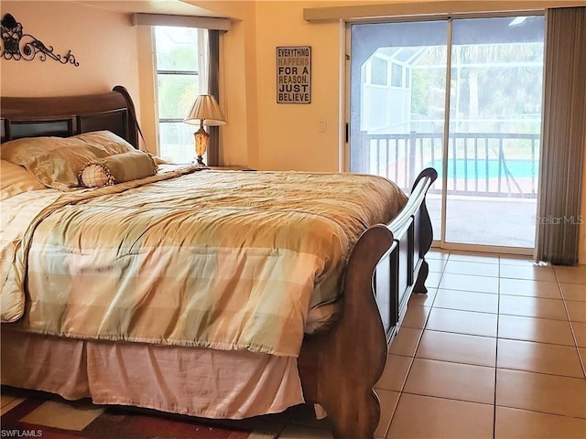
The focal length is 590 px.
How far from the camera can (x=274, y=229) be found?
230 cm

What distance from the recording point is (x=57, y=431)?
2459 mm

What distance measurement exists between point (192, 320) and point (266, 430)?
1.87ft

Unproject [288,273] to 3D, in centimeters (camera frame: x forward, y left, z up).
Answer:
(219, 2, -20)

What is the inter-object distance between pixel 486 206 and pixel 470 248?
415 mm

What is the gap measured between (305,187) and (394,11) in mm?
2388

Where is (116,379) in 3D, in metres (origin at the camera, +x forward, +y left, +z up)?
(2.52, 0.75, -0.68)

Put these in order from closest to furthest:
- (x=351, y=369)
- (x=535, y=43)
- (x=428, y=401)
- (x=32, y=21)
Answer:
(x=351, y=369) < (x=428, y=401) < (x=32, y=21) < (x=535, y=43)

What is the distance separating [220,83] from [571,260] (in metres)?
3.33

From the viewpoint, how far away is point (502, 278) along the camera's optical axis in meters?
4.48

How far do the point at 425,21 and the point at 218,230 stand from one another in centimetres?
359

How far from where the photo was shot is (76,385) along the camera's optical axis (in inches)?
102

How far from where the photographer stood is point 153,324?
2375 millimetres

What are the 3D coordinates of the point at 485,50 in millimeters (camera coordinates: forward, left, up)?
(5066, -1646, 1442)

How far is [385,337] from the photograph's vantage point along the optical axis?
89.8 inches

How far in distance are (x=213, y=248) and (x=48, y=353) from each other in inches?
37.8

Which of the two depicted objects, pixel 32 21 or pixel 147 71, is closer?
pixel 32 21

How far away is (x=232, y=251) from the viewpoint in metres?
2.28

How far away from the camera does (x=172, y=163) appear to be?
4.79 metres

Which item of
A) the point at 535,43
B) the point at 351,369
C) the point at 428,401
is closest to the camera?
the point at 351,369

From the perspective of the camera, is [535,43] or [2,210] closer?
[2,210]

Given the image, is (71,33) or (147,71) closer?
(71,33)

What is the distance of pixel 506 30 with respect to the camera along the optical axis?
4984 mm
